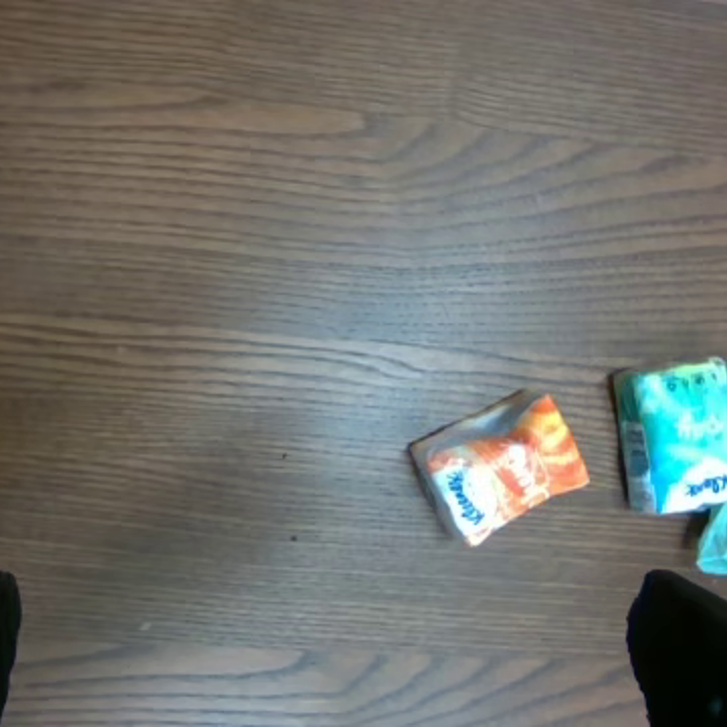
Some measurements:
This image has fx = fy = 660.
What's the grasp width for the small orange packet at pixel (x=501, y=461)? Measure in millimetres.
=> 77mm
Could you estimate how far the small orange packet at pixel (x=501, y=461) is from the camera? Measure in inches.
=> 12.5in
